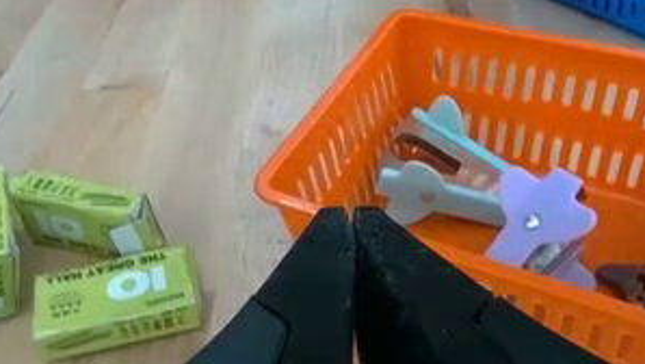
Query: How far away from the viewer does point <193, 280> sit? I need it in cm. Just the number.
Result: 23.9
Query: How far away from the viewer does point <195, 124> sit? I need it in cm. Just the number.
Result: 31.9
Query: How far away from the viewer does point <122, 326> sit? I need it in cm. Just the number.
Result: 22.6
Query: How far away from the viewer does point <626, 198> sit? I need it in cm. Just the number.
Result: 26.4
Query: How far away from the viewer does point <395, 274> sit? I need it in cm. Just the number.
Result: 8.4
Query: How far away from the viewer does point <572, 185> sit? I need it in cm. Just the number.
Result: 21.1
